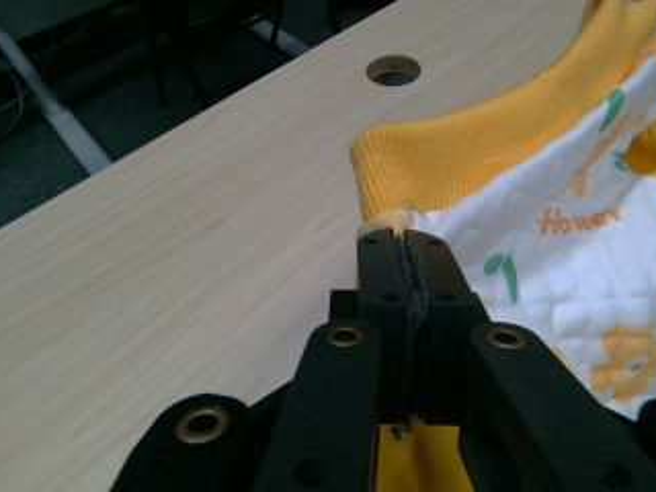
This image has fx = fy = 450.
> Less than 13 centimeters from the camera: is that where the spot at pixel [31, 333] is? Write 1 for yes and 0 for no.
0
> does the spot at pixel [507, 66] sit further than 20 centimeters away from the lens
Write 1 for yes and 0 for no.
1
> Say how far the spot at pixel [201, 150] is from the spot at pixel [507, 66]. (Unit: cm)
27.4 centimeters
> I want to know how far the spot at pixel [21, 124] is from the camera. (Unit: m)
1.435 meters
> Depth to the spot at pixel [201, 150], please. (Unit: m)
0.360 meters
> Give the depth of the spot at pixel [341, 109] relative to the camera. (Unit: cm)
37.2 centimeters
